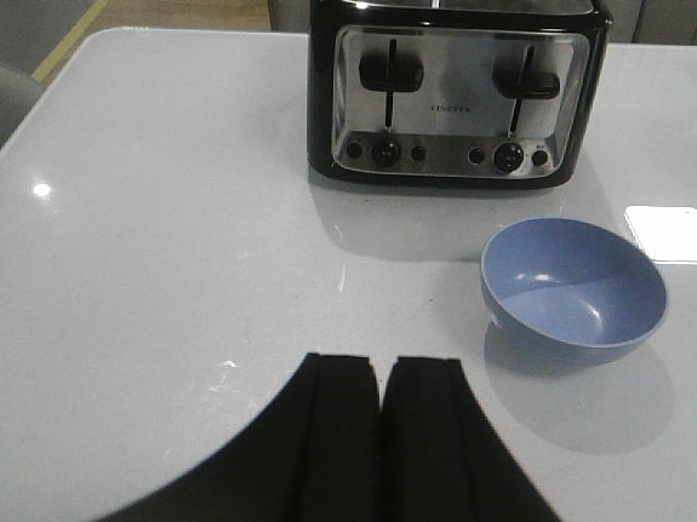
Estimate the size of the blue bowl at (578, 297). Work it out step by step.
Physical size ≈ 13.0 cm
Edge pixels: (481, 266), (662, 316)
Size in pixels = √((662 − 481)² + (316 − 266)²) = 188 px
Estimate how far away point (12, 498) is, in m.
0.362
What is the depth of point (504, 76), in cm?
51.4
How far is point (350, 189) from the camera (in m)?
0.603
